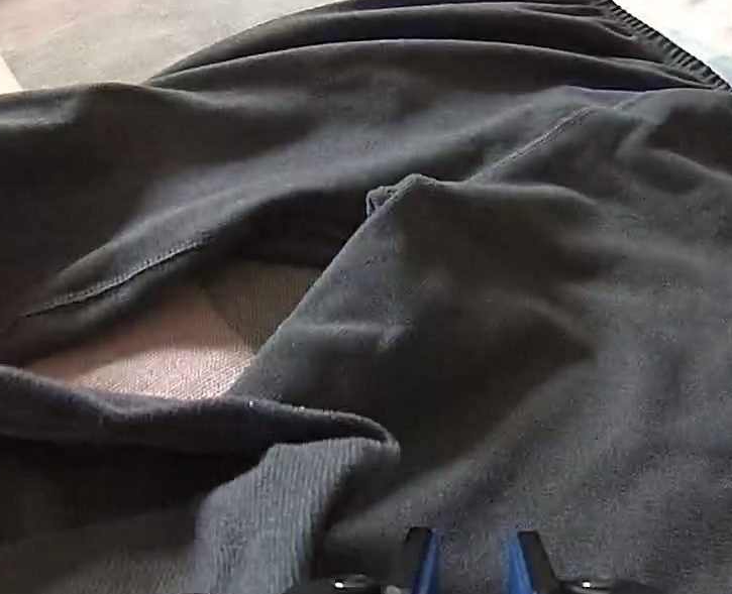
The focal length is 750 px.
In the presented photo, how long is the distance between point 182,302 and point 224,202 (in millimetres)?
38

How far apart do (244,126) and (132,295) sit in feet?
0.344

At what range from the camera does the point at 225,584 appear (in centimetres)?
13.2

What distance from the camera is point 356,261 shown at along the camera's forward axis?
23.0cm

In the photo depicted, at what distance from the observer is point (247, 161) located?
30.5 cm

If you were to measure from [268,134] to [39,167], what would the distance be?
0.098m

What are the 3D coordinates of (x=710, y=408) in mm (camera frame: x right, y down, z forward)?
(115, 36, 231)

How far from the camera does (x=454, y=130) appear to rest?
33.2 centimetres

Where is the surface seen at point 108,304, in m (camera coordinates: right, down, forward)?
(-0.085, 0.001, 0.238)

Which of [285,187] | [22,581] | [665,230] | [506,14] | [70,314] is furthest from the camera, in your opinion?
[506,14]

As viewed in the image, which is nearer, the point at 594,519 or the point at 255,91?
the point at 594,519

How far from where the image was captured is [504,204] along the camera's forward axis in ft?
0.899

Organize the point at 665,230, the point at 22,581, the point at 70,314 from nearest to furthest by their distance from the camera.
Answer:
1. the point at 22,581
2. the point at 70,314
3. the point at 665,230

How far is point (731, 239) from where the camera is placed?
305 mm

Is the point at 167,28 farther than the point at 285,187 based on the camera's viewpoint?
Yes

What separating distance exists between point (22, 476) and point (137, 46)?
29.0cm

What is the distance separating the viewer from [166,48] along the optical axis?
39.3 centimetres

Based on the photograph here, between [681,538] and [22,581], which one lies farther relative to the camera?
[681,538]

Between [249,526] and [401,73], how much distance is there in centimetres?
26.4

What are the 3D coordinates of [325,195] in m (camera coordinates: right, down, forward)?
(-0.015, -0.037, 0.270)

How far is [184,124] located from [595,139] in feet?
0.588

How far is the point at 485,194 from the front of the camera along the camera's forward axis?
271 millimetres

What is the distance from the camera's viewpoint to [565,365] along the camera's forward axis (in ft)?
0.789
